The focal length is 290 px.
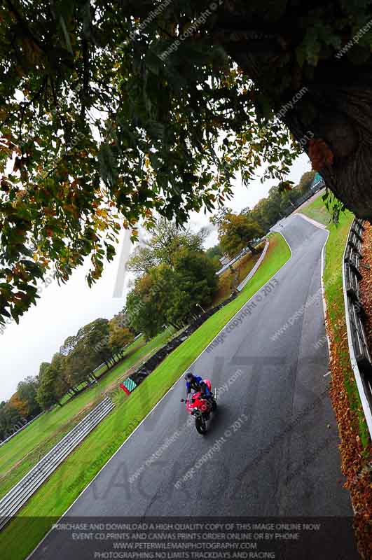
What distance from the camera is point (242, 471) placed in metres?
6.09

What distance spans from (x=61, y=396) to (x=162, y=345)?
22.0 metres

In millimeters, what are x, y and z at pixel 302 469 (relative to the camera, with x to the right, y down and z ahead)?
(2090, 3406, 5227)

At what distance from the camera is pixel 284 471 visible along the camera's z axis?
5414 mm

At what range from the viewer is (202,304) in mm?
37875

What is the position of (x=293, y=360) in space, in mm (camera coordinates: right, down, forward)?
(3349, 2506, 9086)

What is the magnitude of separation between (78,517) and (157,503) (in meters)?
3.47

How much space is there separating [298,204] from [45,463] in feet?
234

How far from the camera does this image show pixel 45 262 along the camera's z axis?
5.19m

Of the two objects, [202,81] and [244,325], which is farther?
[244,325]

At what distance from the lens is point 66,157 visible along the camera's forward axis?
450 centimetres

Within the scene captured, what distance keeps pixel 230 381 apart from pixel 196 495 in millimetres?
4578

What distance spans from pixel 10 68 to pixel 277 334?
36.9ft

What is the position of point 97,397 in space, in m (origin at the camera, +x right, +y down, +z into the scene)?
(-9.98, 13.24, 32.62)

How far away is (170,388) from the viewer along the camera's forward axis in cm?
1444

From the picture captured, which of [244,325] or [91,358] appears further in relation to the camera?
[91,358]

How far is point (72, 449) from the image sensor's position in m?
16.2

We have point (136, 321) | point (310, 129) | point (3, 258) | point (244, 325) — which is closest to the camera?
point (310, 129)

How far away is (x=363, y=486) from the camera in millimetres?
4293

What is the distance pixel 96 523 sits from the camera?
7672mm

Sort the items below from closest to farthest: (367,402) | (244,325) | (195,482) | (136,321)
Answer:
(367,402), (195,482), (244,325), (136,321)

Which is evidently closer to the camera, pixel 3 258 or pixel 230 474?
pixel 3 258

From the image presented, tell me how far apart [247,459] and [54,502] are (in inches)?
347
